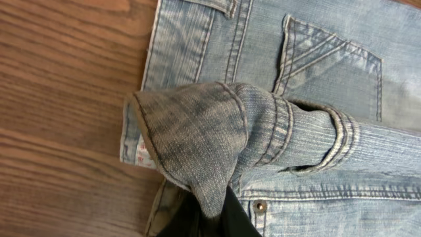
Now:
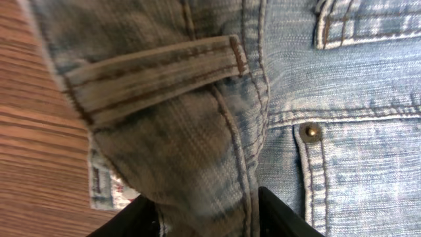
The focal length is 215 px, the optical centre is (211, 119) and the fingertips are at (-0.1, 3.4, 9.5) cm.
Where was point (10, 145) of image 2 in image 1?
[5, 164]
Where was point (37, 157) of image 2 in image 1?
[26, 176]
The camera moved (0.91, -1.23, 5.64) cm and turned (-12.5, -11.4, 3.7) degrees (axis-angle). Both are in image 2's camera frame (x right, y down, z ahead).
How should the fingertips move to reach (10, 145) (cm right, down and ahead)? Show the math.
Match in image 1: (5, 164)
Lens distortion: small
With the camera's turn undone = (5, 164) rotated by (12.5, 11.4, -3.7) degrees = (80, 123)
Disparity in x = 80 - 10 = 70 px
Pixels from centre = 80 - 211 = -131 px
Depth = (focal length × move right - pixels from centre × move ahead) / disparity = (215 × 0.91 - (-131) × 5.64) / 70 = (195.65 - (-738.84)) / 70 = 934.49 / 70 = 13.3 cm
Right of the camera ≈ -12.7 cm
Down from the camera ≈ 1.6 cm
From the fingertips = (right, down, depth) - fingertips = (-12.7, 1.6, 13.3) - (-0.1, 3.4, 9.5) = (-12.6, -1.8, 3.8) cm
Would the fingertips close on that exact spot? no
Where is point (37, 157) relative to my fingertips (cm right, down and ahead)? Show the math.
Match in image 1: (26, 176)
Lens distortion: small
With the camera's turn undone = (26, 176) rotated by (12.5, 11.4, -3.7) degrees = (97, 132)
Disparity in x = 97 - 37 = 60 px
Pixels from centre = 97 - 211 = -114 px
Depth = (focal length × move right - pixels from centre × move ahead) / disparity = (215 × 0.91 - (-114) × 5.64) / 60 = (195.65 - (-642.96)) / 60 = 838.61 / 60 = 14.0 cm
Right of the camera ≈ -11.6 cm
Down from the camera ≈ 2.5 cm
From the fingertips = (right, down, depth) - fingertips = (-11.6, 2.5, 14.0) - (-0.1, 3.4, 9.5) = (-11.5, -0.9, 4.5) cm
Would the fingertips close on that exact spot? no
